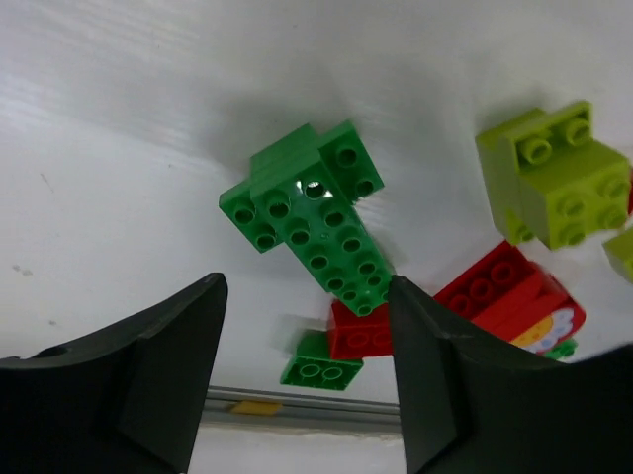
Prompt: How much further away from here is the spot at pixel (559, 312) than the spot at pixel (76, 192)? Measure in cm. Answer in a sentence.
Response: Measured from the camera, the spot at pixel (559, 312) sits behind the spot at pixel (76, 192) by 5.7 cm.

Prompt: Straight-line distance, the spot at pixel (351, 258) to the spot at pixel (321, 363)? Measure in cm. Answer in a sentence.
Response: The real-world distance between the spot at pixel (351, 258) and the spot at pixel (321, 363) is approximately 10.8 cm.

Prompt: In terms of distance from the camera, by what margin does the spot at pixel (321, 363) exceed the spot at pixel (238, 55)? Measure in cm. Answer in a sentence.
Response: The front-to-back separation from the spot at pixel (238, 55) back to the spot at pixel (321, 363) is 10.0 cm.

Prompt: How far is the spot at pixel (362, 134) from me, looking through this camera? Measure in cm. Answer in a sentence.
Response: The z-distance from the camera to the spot at pixel (362, 134) is 17.9 cm.

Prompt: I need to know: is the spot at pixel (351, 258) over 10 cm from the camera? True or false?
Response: true

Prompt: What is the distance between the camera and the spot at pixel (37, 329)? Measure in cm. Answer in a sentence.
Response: The picture puts the spot at pixel (37, 329) at a depth of 22.4 cm.

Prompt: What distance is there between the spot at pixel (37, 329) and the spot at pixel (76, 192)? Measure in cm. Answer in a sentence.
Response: The Euclidean distance from the spot at pixel (37, 329) to the spot at pixel (76, 192) measures 10.3 cm.

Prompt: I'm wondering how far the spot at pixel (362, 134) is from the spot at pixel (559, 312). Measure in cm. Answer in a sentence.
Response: The segment joining the spot at pixel (559, 312) and the spot at pixel (362, 134) has a length of 16.5 cm.

